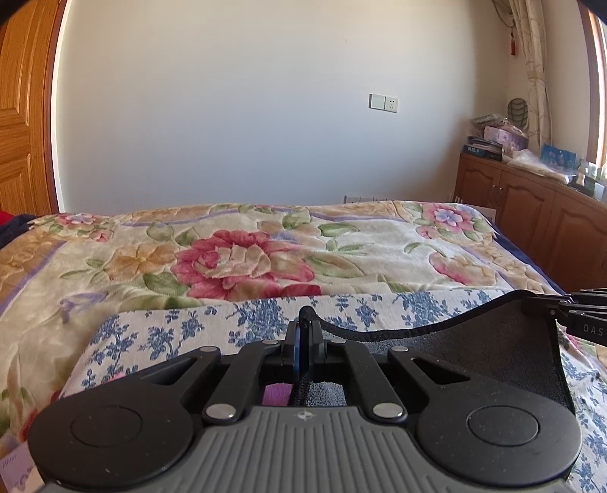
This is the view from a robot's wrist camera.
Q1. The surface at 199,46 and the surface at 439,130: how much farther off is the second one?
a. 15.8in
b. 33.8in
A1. a

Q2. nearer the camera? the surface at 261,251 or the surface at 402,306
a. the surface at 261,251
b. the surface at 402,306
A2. b

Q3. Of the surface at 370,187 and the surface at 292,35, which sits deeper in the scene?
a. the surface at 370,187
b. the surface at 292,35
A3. a

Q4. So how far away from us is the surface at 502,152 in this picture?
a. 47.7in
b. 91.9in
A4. a

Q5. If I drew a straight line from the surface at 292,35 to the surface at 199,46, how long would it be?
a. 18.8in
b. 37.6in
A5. a

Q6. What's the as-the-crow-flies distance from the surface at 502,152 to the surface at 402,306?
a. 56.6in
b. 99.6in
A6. a

